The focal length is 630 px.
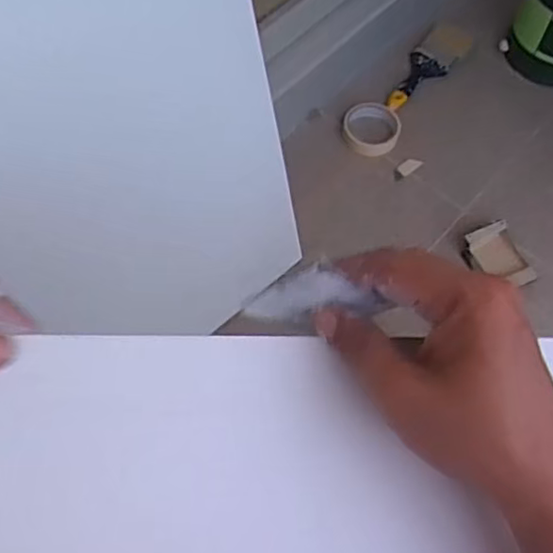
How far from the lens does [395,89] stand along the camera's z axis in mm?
1064

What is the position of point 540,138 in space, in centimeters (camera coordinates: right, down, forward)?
(43.8, -22.8, 103.0)

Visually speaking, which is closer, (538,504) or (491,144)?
(538,504)

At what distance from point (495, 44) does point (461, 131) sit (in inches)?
7.79

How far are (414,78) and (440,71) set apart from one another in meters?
0.06

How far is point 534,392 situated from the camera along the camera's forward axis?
10.45 inches

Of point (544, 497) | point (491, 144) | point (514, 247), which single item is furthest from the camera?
point (491, 144)

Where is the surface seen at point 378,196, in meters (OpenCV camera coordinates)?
(0.159, -0.125, 0.972)

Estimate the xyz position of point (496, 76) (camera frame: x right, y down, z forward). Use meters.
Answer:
(0.377, -0.341, 1.061)

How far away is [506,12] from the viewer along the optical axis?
1.08 meters

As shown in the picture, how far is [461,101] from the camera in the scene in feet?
3.48

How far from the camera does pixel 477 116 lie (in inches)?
41.34

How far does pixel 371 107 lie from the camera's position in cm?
102.7

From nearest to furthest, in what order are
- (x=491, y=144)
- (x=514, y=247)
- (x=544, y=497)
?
(x=544, y=497), (x=514, y=247), (x=491, y=144)

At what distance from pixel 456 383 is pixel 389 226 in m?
0.71

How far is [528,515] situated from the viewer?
25.7 cm

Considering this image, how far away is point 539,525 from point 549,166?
0.88 metres

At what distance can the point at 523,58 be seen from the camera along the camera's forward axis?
1.08 meters

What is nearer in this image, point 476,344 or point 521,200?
point 476,344

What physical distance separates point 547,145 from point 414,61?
27.0 cm

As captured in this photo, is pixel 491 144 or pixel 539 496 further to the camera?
pixel 491 144

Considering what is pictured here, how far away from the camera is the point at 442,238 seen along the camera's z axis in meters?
0.96

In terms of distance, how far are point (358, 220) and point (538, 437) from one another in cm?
74.0
